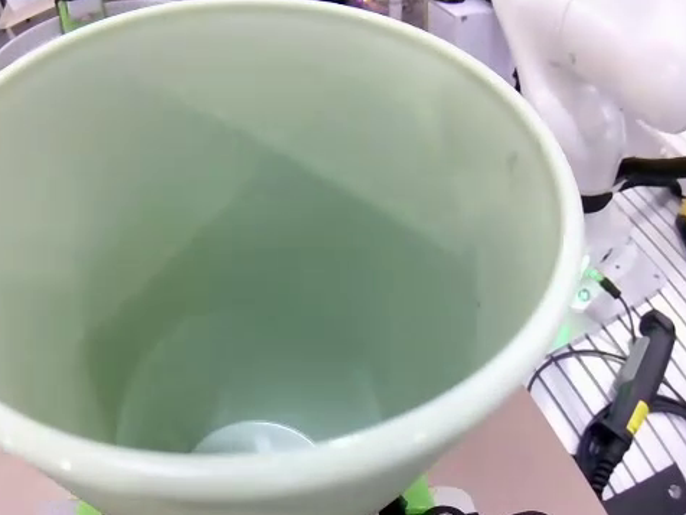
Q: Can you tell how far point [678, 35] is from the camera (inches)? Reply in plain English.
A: That's 11.9 inches.
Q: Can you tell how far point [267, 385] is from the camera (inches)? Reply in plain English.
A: That's 7.0 inches.
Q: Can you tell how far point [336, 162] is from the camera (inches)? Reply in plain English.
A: That's 5.0 inches.
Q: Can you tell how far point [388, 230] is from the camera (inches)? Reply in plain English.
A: That's 5.1 inches.
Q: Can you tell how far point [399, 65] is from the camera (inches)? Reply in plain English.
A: That's 4.2 inches.
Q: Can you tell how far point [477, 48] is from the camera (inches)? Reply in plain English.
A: That's 73.3 inches.
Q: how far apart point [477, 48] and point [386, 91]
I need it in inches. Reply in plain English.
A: Roughly 77.9 inches.
